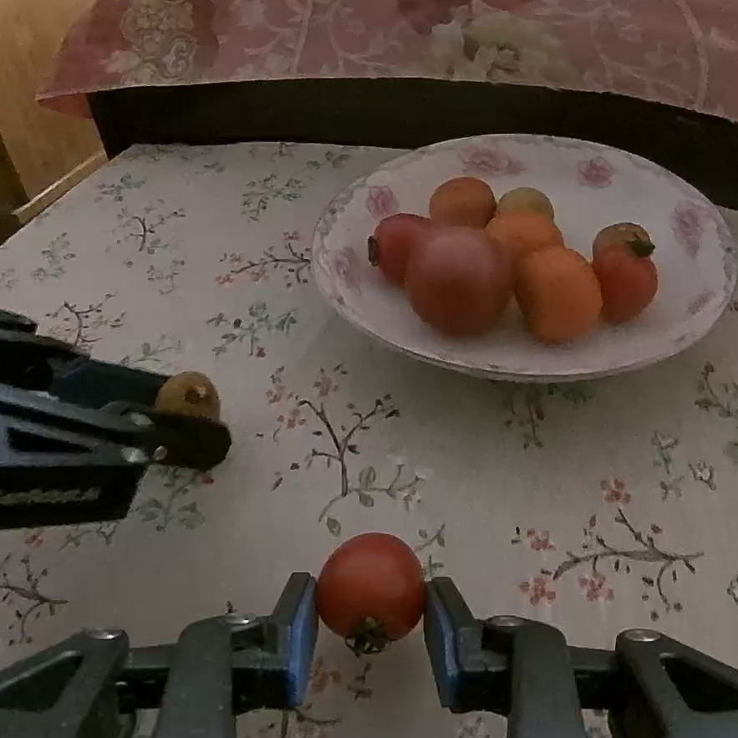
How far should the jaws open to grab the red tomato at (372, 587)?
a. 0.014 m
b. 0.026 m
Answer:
b. 0.026 m
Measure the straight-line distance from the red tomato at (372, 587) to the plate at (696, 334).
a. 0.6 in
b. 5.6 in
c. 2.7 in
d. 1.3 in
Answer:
b. 5.6 in
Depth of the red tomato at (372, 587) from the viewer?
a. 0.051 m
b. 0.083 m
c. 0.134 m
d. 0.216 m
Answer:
c. 0.134 m
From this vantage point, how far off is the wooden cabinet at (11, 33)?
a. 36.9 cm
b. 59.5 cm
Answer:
b. 59.5 cm
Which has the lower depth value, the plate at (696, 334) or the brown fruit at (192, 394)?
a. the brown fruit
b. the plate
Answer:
b. the plate
